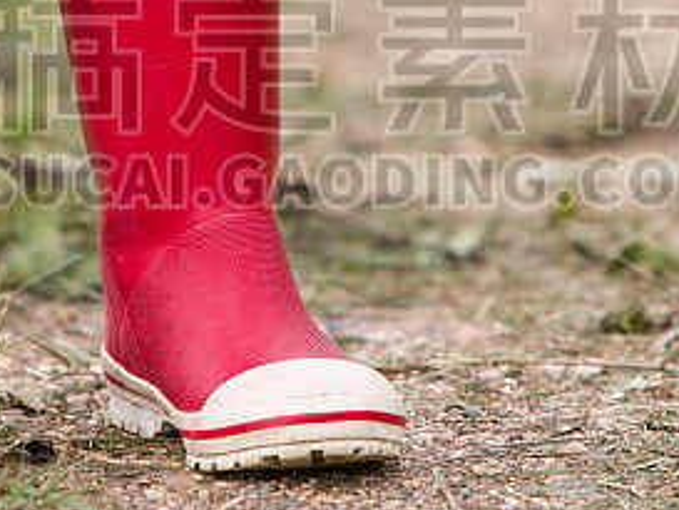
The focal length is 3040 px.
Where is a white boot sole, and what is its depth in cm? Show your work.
Location: (269, 416)
Edge pixels: (105, 411), (406, 419)
Apparent span = √((406 - 105)² + (419 - 411)²) = 301 px
Physical span ≈ 13.1 cm
Depth = focal length · physical span / apparent span = 3040 · 13.1 / 301 = 132.3 cm
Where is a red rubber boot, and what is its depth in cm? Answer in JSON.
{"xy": [202, 207], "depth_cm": 136.7}
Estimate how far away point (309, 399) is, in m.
1.313
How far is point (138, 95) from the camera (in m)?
1.364
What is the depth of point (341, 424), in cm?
131.0
